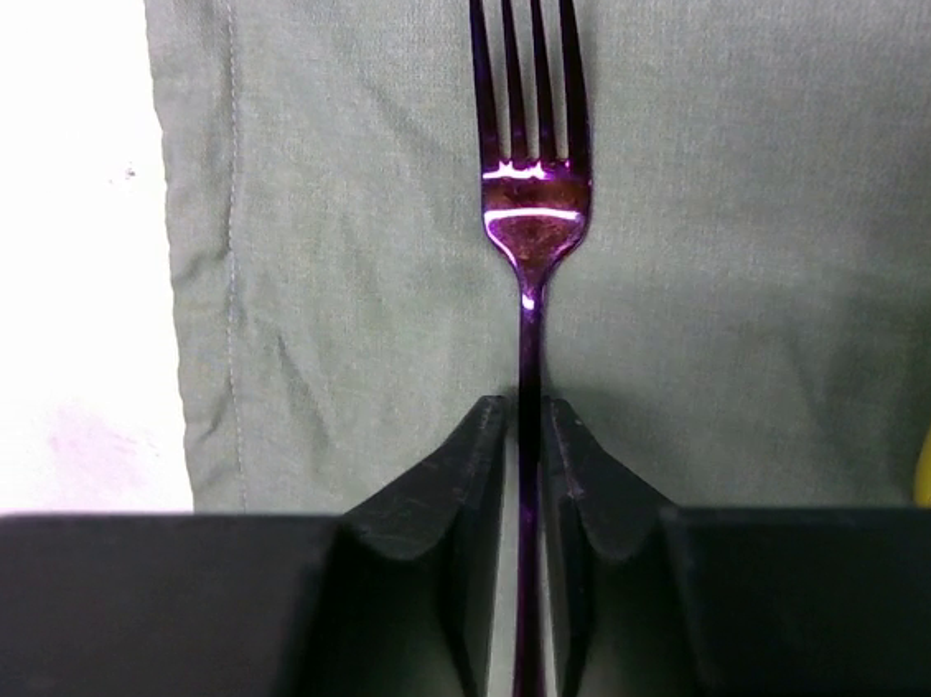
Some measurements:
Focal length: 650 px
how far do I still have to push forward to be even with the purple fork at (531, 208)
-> 0.019 metres
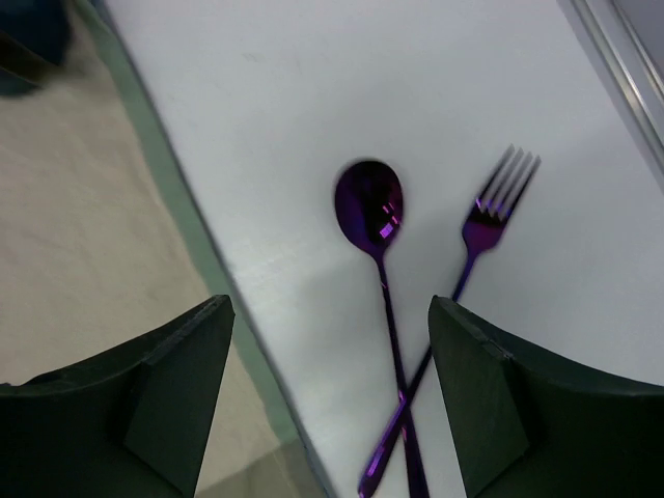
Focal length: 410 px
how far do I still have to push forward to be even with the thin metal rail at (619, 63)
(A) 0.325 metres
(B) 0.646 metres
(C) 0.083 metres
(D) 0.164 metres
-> D
